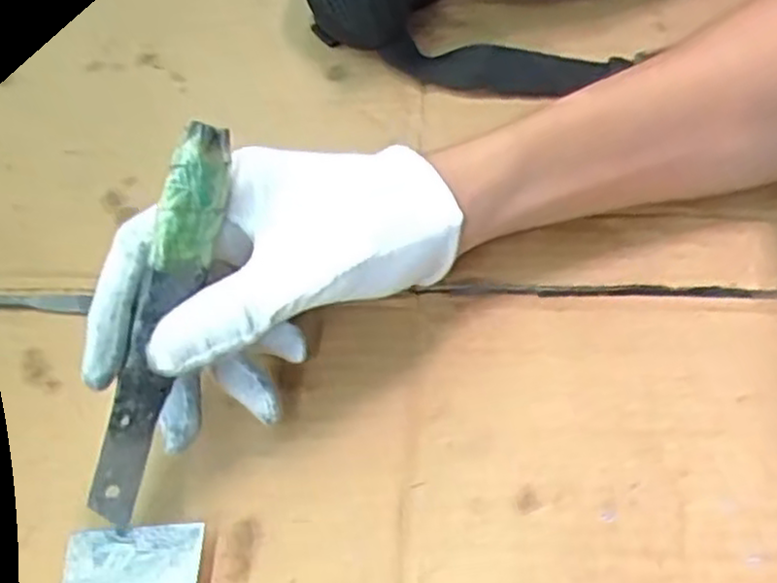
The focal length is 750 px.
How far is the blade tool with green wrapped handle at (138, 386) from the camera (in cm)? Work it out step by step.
Edge pixels: (214, 127), (105, 518)
Actual span ≈ 14.0 cm
Apparent span = √((214 − 105)² + (518 − 127)²) = 406 px
Depth = focal length × actual span / apparent span = 750 × 14.0 / 406 = 25.9 cm
